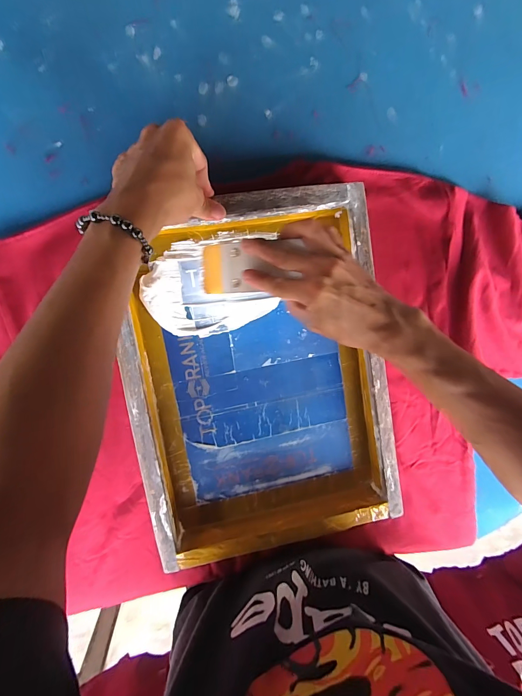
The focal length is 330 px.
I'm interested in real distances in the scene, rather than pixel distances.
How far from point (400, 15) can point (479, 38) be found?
105mm

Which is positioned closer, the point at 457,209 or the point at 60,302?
the point at 60,302

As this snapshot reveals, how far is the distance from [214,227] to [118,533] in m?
0.380

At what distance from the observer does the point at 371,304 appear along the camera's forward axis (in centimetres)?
28.3

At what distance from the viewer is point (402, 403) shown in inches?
17.04

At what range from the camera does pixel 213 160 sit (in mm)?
368

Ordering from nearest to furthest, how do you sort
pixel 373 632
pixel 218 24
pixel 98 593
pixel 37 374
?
pixel 37 374 → pixel 373 632 → pixel 218 24 → pixel 98 593

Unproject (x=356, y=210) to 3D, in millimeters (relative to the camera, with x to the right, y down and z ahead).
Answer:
(108, -157, 364)

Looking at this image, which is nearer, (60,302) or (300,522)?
(60,302)

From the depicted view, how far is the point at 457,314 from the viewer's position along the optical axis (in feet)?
1.386

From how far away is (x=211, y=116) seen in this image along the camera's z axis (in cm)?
36.5

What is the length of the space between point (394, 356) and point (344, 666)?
236mm

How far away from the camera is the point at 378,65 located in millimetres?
381

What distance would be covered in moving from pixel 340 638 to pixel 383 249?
398 millimetres

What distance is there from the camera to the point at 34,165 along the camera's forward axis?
0.340m

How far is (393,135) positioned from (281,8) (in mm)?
189

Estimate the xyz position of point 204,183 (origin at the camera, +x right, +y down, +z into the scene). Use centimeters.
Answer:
(-5.7, -16.4, 31.9)

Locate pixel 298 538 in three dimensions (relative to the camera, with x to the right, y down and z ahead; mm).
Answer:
(44, 222, 387)

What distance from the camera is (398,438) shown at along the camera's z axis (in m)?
0.440

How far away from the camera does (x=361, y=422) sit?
1.408ft

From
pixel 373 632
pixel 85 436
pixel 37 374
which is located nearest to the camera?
pixel 37 374

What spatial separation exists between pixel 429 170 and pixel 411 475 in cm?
40.0

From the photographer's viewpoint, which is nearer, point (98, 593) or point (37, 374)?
point (37, 374)
